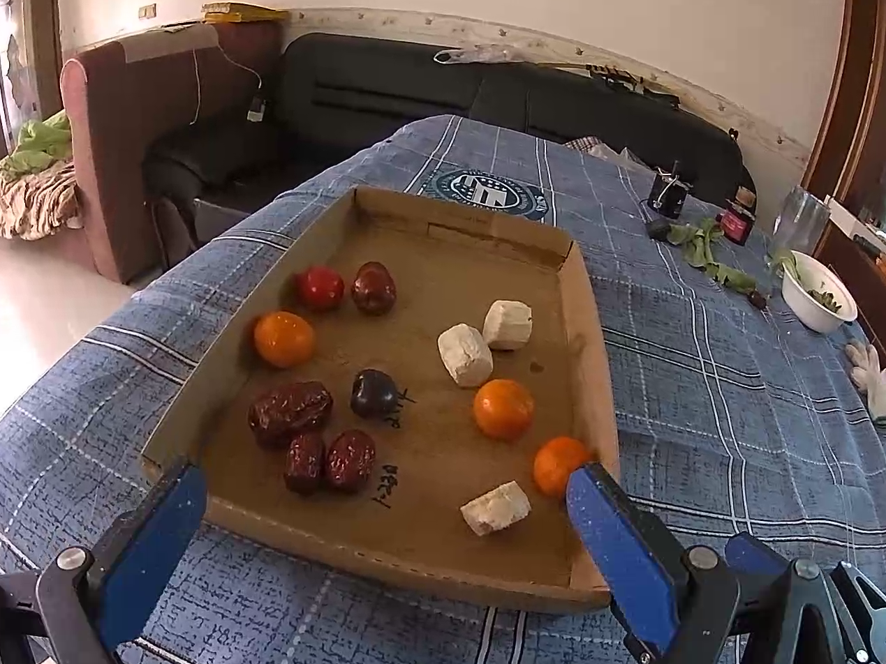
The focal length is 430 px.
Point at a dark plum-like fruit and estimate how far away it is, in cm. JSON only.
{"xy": [375, 393], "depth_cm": 21.7}
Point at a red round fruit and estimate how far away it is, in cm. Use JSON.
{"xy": [321, 288], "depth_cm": 27.3}
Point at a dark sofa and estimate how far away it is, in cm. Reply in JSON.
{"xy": [391, 81], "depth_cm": 131.7}
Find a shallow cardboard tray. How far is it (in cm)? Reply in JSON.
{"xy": [593, 318], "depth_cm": 26.0}
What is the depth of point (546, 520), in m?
0.19
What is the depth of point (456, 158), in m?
0.56
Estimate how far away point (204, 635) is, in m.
0.12
